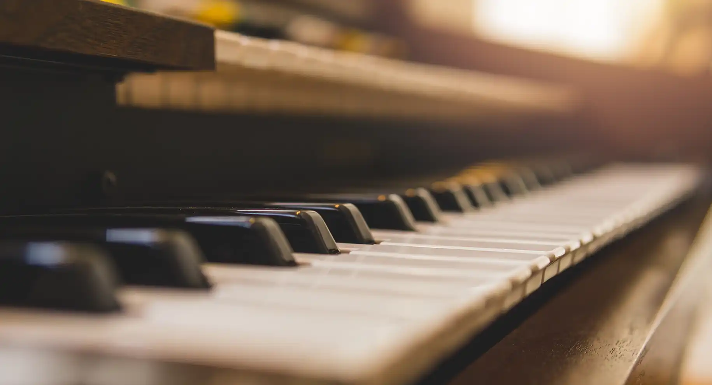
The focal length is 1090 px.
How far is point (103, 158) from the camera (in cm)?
34.9
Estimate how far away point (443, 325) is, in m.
0.228
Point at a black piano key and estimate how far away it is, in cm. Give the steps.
Pixel: (288, 221)
Edges: (79, 210), (333, 238)
Apparent span = √((333 - 79)² + (238 - 210)²) = 256 px
True span ≈ 7.0 cm
Distance from the camera = focal length × true span / apparent span = 1090 × 7.0 / 256 = 29.8 cm
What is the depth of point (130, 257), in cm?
25.4
